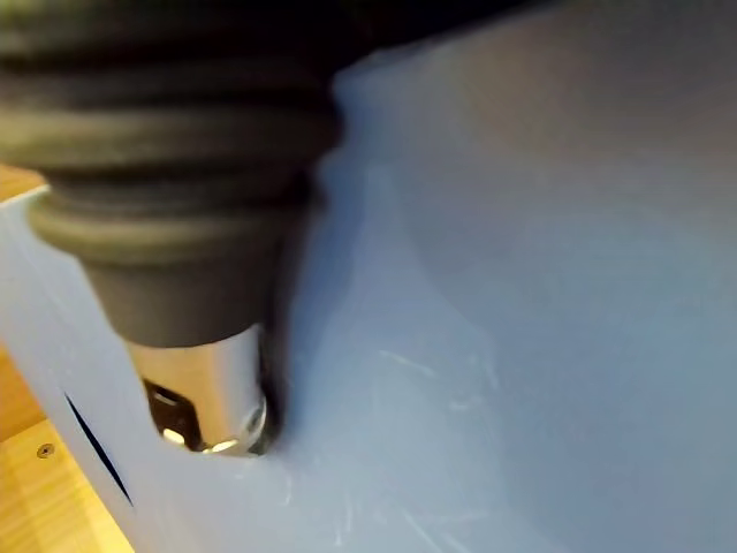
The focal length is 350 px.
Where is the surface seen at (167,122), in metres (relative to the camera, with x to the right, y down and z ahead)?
(-0.033, -0.029, 0.060)

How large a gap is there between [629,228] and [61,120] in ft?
0.396

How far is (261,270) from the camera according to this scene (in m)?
0.088

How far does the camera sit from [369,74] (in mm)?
64

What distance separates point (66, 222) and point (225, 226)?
0.035 m

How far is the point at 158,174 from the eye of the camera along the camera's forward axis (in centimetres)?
6.7

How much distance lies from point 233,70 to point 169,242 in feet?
0.121

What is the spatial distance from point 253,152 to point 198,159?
0.010m

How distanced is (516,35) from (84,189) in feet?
0.315

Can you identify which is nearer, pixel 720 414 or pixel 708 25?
pixel 708 25

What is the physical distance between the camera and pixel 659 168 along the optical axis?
7.5cm

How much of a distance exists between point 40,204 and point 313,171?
6.2 cm

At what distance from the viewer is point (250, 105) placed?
63 millimetres

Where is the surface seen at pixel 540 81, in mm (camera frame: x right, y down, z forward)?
(36, -42, 69)

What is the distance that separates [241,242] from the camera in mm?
78

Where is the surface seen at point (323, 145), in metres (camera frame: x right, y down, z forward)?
(-0.007, -0.029, 0.070)

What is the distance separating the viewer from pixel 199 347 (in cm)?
9.3

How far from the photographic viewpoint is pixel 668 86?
0.069m

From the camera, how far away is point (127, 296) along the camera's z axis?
86mm
